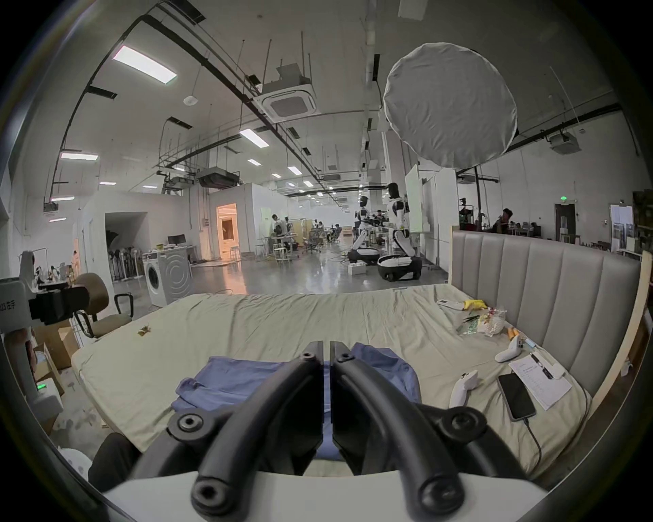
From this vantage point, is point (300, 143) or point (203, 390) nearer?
point (203, 390)

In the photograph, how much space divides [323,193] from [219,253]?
16.071 ft

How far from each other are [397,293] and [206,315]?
3.666 ft

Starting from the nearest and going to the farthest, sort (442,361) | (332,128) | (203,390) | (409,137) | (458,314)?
(203,390), (442,361), (458,314), (409,137), (332,128)

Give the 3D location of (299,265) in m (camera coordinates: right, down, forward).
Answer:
(-0.718, 0.119, 5.084)

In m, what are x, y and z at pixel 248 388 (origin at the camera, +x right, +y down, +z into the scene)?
(-0.216, 0.352, 0.431)

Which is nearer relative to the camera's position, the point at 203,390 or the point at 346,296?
the point at 203,390

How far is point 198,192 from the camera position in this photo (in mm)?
6422

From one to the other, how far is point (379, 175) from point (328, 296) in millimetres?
7260

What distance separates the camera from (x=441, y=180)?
2691 millimetres

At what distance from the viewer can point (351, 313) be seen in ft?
2.952

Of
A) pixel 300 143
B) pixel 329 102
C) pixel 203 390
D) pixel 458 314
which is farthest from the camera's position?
pixel 300 143

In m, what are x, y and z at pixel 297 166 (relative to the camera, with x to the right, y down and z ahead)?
(-1.241, -4.031, 7.555)

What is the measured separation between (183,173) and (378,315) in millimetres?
8461

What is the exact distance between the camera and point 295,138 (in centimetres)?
706.1

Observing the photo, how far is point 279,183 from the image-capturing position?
305.45 inches

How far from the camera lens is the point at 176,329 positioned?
73.3 centimetres

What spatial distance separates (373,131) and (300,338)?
7715 mm

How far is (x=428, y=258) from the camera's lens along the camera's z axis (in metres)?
3.896

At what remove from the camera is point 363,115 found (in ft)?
18.080

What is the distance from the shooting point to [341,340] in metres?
0.679

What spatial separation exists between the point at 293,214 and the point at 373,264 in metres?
4.672

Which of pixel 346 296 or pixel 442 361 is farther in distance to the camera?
pixel 346 296
